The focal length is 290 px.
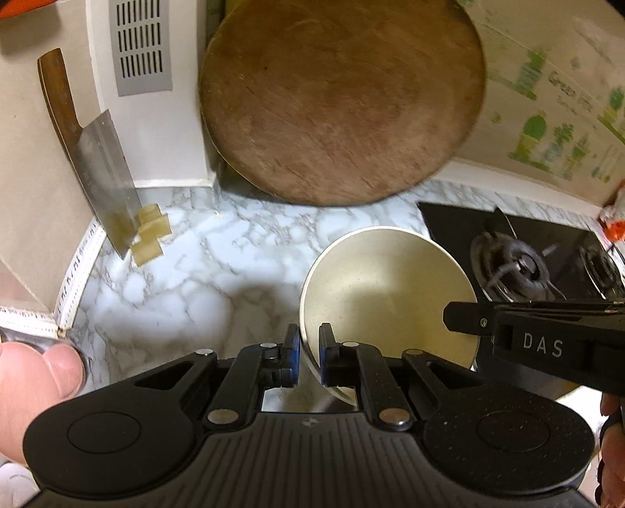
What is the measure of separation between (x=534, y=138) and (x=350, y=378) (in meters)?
0.72

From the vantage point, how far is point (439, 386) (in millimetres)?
69

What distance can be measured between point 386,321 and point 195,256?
11.22 inches

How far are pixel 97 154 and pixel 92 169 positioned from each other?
0.02 meters

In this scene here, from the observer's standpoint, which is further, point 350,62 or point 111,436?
point 350,62

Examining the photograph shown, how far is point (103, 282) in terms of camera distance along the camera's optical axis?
0.32m

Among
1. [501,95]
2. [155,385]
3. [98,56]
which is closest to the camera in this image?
[155,385]

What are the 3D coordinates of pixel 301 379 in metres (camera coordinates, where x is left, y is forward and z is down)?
(0.009, 0.299, 0.129)

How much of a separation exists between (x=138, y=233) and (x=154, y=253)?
40mm

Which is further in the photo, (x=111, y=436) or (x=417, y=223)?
(x=417, y=223)

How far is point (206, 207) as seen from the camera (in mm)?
428

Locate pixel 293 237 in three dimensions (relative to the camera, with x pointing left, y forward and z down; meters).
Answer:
(0.023, 0.427, -0.033)

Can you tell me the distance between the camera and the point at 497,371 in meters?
0.31

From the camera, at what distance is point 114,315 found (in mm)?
309

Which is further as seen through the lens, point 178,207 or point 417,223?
point 417,223

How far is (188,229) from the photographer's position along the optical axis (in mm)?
412

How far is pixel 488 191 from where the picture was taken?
59.4 cm

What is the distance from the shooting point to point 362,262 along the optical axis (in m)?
0.20

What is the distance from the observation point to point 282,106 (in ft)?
1.04

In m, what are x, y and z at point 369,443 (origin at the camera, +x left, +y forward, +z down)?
(-0.012, 0.050, 0.038)

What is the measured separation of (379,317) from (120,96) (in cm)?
39.3

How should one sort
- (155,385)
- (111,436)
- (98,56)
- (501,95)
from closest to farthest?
(111,436)
(155,385)
(98,56)
(501,95)

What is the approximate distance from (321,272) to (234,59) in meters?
0.26
